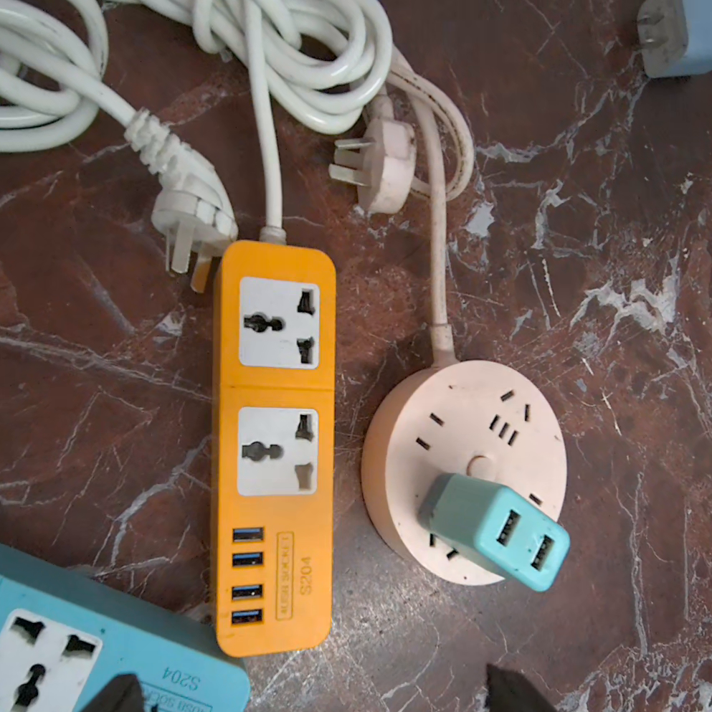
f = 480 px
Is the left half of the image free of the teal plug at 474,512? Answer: yes
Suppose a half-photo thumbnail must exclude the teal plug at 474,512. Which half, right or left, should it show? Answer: left
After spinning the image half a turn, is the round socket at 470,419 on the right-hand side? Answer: no
